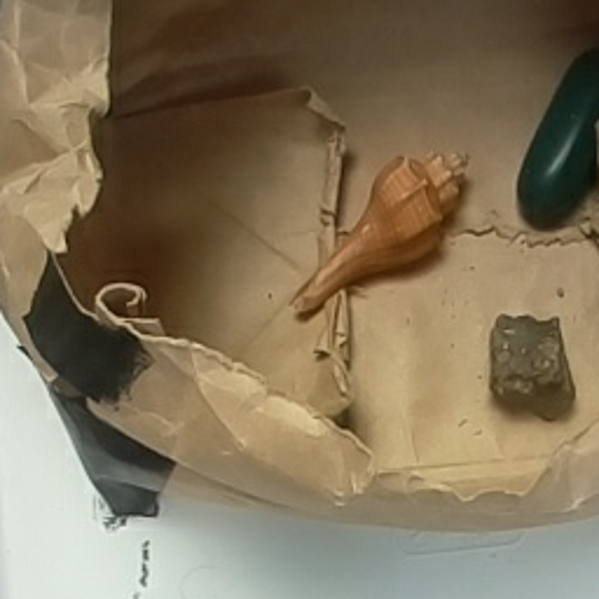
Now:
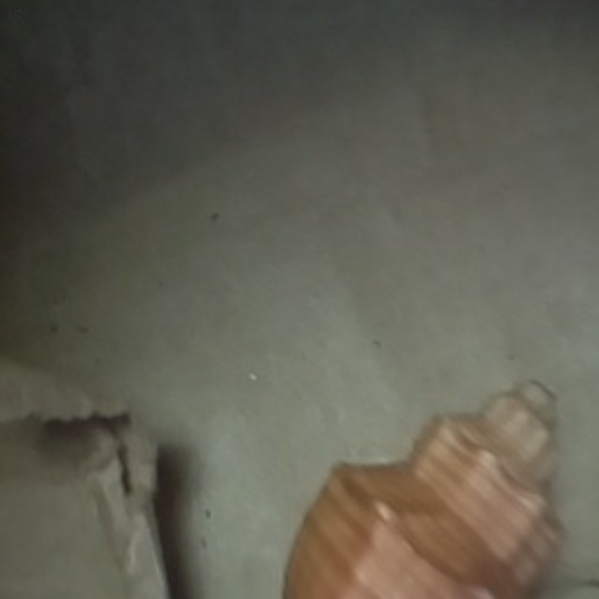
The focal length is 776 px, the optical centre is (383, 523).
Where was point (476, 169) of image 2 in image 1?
[473, 95]
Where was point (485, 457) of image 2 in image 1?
[441, 167]
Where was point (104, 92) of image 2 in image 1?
[361, 42]
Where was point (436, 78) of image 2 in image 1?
[469, 64]
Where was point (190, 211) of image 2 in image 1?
[377, 85]
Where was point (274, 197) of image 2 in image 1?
[405, 88]
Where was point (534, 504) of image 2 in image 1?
[451, 183]
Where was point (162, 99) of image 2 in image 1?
[378, 49]
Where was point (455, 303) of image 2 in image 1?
[453, 134]
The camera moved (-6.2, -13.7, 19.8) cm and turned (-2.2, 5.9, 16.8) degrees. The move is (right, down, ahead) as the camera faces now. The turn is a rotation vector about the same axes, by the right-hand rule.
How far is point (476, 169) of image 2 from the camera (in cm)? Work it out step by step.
In image 1: (473, 95)
Lens distortion: too large to triangulate
Depth ≈ 10.7 cm
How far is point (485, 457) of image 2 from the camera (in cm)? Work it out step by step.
In image 1: (441, 167)
Lens distortion: small
Corrected for the turn = (441, 167) rotated by (2.2, -5.9, -16.8) degrees = (250, 139)
Parallax in y = 139 - 457 = -318 px
Pixels from centre = 139 - 523 = -384 px
Depth = (focal length × move down - pixels from centre × move ahead) / parallax = (776 × (-13.7) - (-384) × 19.8) / (-318) = (-10631.2 - (-7603.2)) / (-318) = -3028 / (-318) = 9.5 cm
